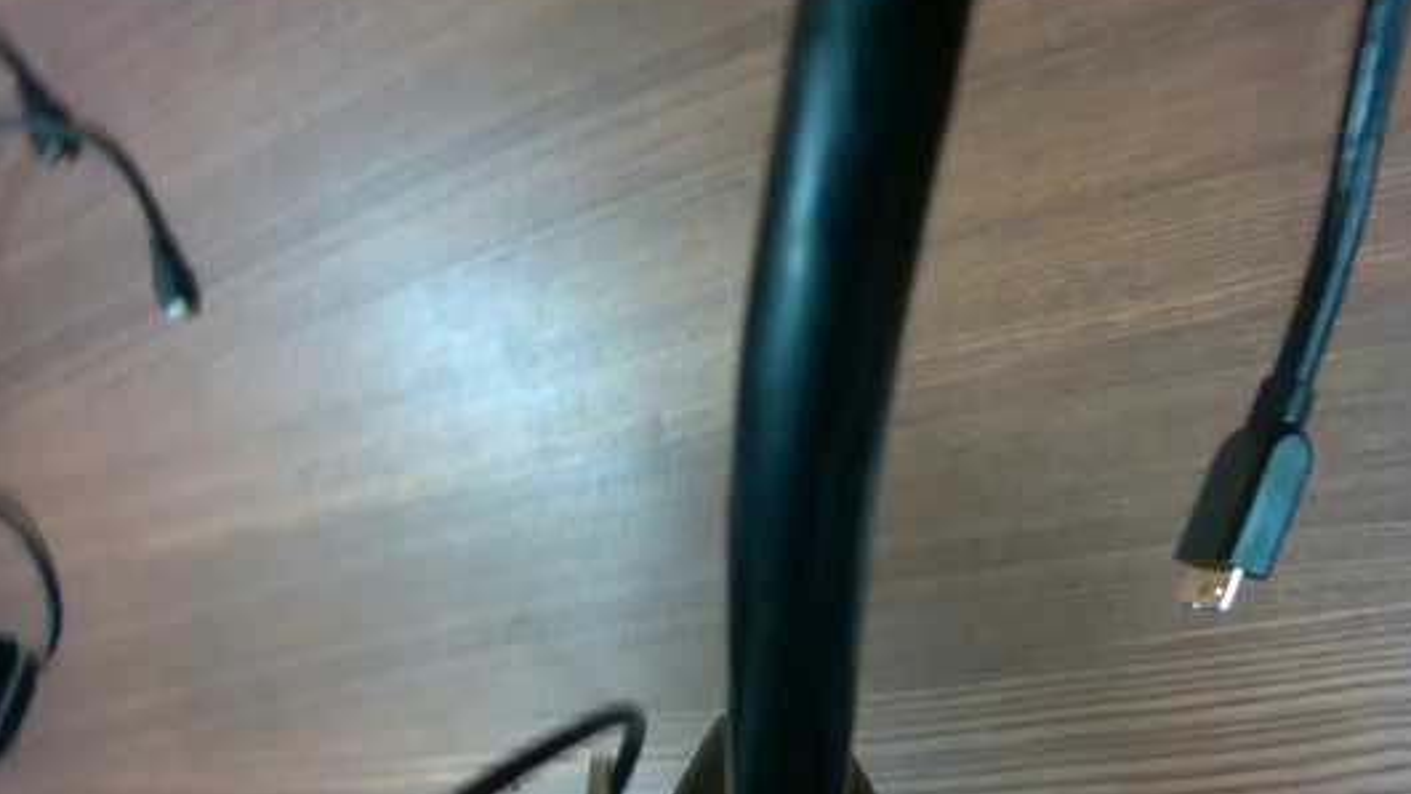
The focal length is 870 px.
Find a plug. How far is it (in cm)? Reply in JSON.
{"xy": [1263, 459], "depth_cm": 32.5}
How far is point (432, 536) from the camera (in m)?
0.434
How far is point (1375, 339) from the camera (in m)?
0.311
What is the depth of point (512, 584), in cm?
42.3
